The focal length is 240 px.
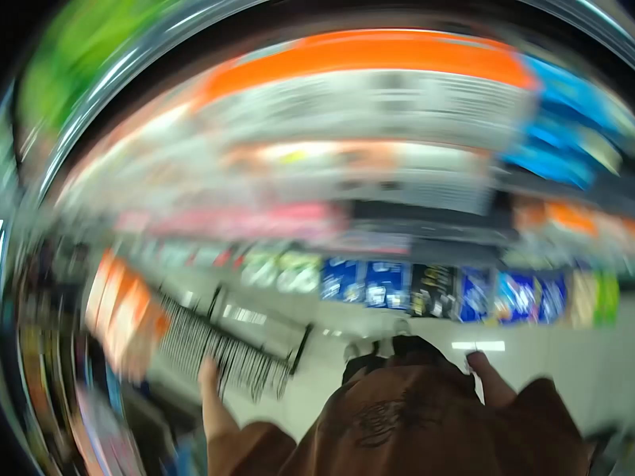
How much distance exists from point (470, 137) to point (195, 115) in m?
0.26

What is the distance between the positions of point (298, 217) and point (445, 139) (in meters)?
0.36

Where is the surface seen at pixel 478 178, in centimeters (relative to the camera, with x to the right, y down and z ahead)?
(17.6, -7.0, 22.2)

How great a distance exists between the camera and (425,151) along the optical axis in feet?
0.70

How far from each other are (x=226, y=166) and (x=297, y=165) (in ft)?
0.31

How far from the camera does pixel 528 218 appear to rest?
411mm

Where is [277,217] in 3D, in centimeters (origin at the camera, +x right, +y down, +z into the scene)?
(-8.5, -4.4, 51.2)

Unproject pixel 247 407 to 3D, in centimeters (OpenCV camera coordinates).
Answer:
(-30.1, 66.1, 77.0)

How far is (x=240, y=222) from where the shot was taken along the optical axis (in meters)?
0.56

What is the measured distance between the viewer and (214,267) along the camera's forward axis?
1666 millimetres

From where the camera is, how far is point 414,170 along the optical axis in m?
0.24

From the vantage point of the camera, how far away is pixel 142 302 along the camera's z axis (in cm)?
67.6

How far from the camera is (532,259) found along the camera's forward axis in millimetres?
588

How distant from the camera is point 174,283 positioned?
1636 mm

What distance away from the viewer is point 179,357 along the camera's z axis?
2.870 ft
